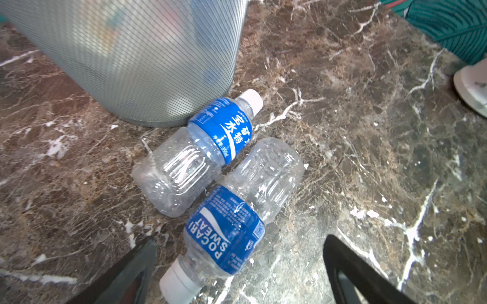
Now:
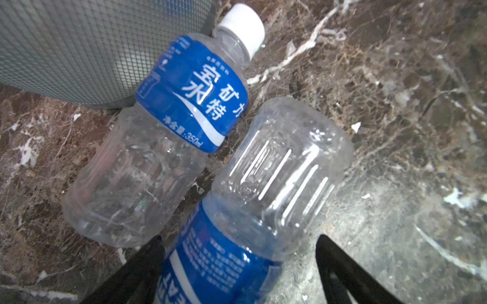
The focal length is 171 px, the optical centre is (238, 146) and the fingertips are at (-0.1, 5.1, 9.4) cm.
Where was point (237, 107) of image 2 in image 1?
[246, 140]
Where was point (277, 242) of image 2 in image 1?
[263, 207]
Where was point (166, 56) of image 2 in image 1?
[217, 106]
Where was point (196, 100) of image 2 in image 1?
[230, 131]
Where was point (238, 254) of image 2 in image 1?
[245, 207]
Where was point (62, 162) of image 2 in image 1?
[91, 159]
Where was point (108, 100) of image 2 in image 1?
[153, 120]
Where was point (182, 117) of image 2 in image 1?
[222, 137]
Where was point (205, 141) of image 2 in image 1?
[229, 154]
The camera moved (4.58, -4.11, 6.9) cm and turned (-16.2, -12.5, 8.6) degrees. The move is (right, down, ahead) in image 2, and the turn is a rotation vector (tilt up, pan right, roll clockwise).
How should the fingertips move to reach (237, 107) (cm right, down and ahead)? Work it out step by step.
Same point in image 1: (246, 140)
Lens distortion: small
Without the rotation = (246, 140) rotated by (16.2, 12.5, -8.6) degrees = (281, 84)
Disparity in x = 281 - 237 = 44 px
Pixels from centre = 281 - 238 = 43 px
Depth = (focal length * move right - pixels from centre * move ahead) / disparity = (171 * 4.58 - 43 * 6.9) / 44 = (783.18 - 296.7) / 44 = 486.48 / 44 = 11.1 cm
Right of the camera ≈ -0.1 cm
Down from the camera ≈ -2.3 cm
Offset = (right, down, depth) - fingertips = (-0.1, -2.3, 11.1) - (-0.1, 5.1, 9.4) = (0.0, -7.4, 1.7) cm
Would closing now pinch that exact spot? no
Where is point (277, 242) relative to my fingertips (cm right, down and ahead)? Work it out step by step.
Same point in image 1: (263, 207)
Lens distortion: small
Without the rotation = (263, 207) rotated by (16.2, 12.5, -8.6) degrees = (306, 151)
Disparity in y = 151 - 242 = -91 px
Pixels from centre = 151 - 146 = 5 px
Depth = (focal length * move down - pixels from centre * move ahead) / disparity = (171 * (-4.11) - 5 * 6.9) / (-91) = (-702.81 - 34.5) / (-91) = -737.31 / (-91) = 8.1 cm
Right of the camera ≈ 1.8 cm
Down from the camera ≈ 4.3 cm
Offset = (right, down, depth) - fingertips = (1.8, 4.3, 8.1) - (-0.1, 5.1, 9.4) = (1.9, -0.8, -1.3) cm
Would closing now pinch that exact spot? maybe
